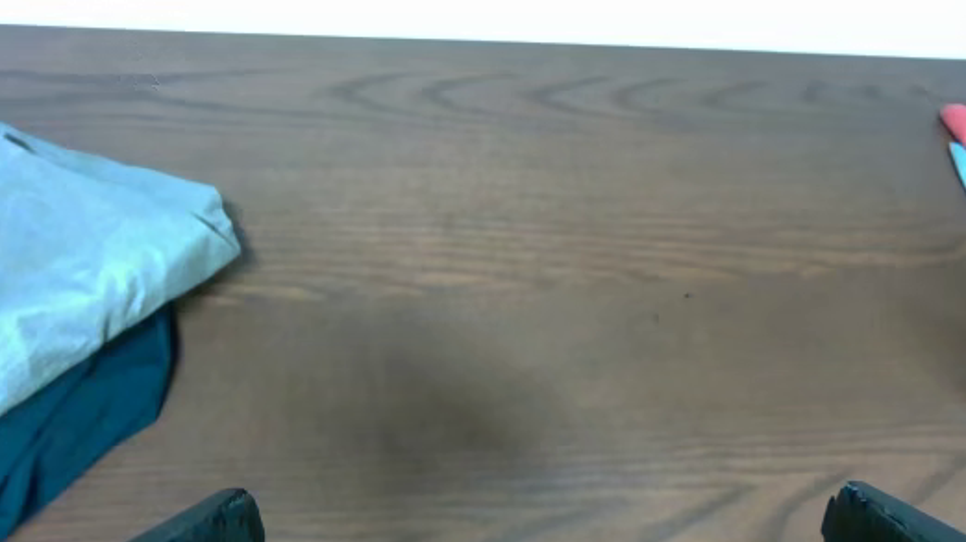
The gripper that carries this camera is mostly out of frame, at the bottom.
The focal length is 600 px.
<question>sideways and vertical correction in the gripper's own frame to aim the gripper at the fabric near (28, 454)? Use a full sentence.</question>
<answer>To line the gripper up with the fabric near (28, 454) in its own frame, it should move 0.292 metres left and 0.151 metres down.</answer>
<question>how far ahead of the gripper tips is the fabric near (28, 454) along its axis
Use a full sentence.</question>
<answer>The forward offset of the fabric near (28, 454) from the gripper's fingertips along the gripper's pointing direction is 0.193 metres.</answer>
